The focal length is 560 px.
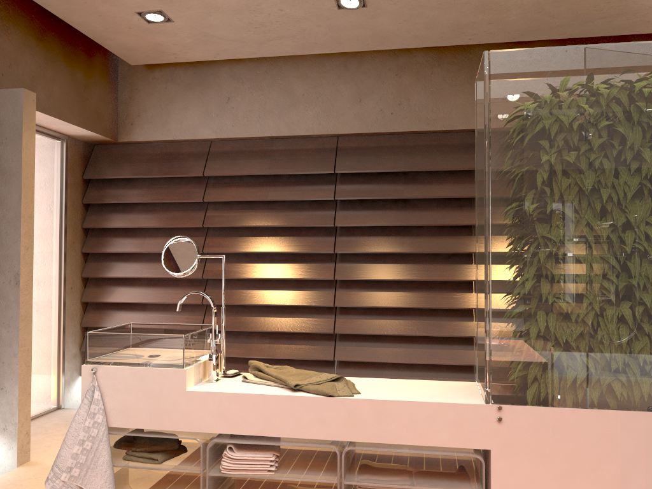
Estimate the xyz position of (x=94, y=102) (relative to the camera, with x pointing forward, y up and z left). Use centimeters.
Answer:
(408, 102, 167)

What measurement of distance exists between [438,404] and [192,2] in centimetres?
247

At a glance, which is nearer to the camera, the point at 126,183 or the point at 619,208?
the point at 619,208

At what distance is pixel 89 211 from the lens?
4399 millimetres

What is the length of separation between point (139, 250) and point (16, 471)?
1762 millimetres

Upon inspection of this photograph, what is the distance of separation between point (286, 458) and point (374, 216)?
2.10 metres

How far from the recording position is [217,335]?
2252 millimetres

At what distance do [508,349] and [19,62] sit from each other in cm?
315

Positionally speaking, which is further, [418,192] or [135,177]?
[135,177]

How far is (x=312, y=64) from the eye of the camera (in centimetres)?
413

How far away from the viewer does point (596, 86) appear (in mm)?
1861

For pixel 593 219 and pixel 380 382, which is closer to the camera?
pixel 593 219

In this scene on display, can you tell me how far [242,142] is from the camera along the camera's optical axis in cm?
427

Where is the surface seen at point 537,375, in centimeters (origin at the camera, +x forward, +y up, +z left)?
(187, -43, -70)

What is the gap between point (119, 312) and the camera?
4319 millimetres

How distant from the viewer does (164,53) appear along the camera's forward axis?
3.86 meters

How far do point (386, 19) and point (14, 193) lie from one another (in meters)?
2.28

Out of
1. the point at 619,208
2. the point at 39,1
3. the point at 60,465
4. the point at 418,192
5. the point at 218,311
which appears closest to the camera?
the point at 619,208

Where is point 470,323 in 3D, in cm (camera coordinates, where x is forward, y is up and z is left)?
(385, -54, -98)

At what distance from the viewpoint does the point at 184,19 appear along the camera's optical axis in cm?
332

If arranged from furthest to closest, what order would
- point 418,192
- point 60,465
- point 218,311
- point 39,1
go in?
1. point 218,311
2. point 418,192
3. point 39,1
4. point 60,465

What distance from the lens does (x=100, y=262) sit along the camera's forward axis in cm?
436

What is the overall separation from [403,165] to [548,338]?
2.24m
